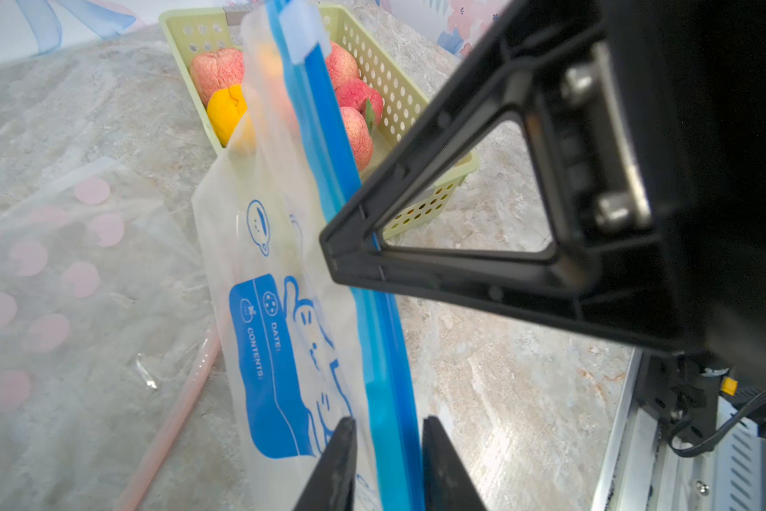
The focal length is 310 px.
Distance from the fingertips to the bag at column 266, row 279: 98 mm.
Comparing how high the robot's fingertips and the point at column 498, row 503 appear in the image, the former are higher.
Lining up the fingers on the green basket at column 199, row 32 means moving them 203 mm to the left and 135 mm up.
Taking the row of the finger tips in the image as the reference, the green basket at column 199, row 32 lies above it.
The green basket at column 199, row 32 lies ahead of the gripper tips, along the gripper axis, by 330 mm.
